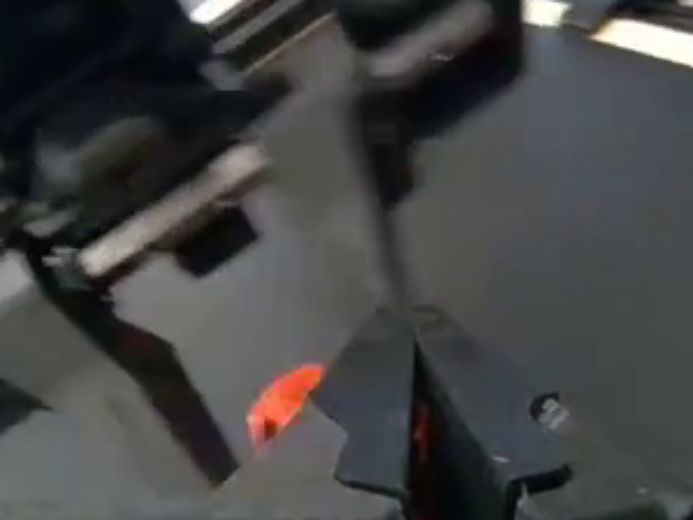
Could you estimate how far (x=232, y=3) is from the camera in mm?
560

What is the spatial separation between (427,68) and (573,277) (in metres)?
0.119

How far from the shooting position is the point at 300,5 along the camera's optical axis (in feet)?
1.674

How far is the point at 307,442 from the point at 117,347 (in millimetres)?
100

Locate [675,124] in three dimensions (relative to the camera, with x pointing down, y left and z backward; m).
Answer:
(-0.052, -0.127, -0.287)

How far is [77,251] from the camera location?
0.547ft

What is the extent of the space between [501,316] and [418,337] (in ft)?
0.564

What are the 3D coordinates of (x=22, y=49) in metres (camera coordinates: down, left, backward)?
(-0.037, 0.057, -0.129)

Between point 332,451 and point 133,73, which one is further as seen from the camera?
point 133,73

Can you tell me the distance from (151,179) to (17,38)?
0.045 metres

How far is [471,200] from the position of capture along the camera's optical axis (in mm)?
307

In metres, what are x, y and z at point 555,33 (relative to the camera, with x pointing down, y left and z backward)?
(-0.113, -0.104, -0.369)

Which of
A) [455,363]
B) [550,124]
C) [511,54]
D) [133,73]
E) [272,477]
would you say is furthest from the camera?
[550,124]

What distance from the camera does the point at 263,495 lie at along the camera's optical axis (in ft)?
0.187

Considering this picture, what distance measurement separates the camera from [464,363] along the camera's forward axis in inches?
3.34

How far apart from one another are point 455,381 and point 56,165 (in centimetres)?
10.3

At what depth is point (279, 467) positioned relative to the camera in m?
0.063

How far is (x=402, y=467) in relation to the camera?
0.209 ft

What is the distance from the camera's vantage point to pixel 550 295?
25.5 cm

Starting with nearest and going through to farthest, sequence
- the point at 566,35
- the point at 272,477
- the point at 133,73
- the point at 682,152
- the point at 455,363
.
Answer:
the point at 272,477 → the point at 455,363 → the point at 133,73 → the point at 682,152 → the point at 566,35

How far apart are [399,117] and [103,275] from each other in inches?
2.94

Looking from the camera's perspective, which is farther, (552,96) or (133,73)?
(552,96)

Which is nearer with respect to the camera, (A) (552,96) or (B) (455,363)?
(B) (455,363)
